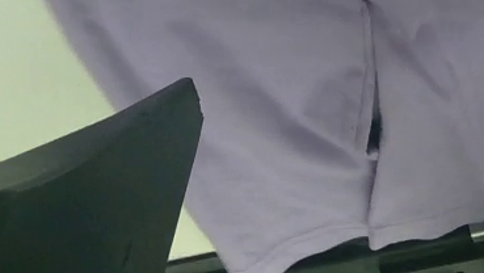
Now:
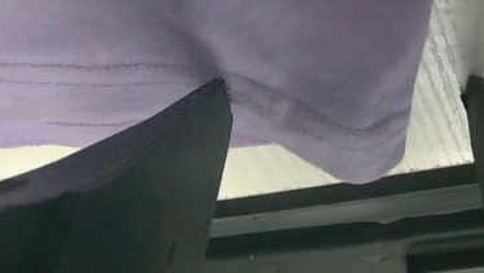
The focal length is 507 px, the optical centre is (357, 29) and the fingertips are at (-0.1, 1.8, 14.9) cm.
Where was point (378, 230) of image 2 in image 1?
[360, 251]
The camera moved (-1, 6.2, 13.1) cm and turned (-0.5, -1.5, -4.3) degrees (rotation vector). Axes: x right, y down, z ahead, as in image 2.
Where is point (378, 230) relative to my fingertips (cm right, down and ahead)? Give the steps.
Match in image 1: (360, 251)
Lens distortion: small, but the point shifts too little to triangulate reliably
Depth ≈ 20.8 cm
Right of the camera = (x - centre x) · depth / focal length = (378 - 357) · 20.8 / 507 = 0.9 cm
Down from the camera = (y - centre y) · depth / focal length = (230 - 29) · 20.8 / 507 = 8.2 cm
Offset = (right, down, depth) - fingertips = (0.9, 8.2, 20.8) - (-0.1, 1.8, 14.9) = (1.0, 6.4, 5.9) cm
Would closing now pinch that exact spot? no
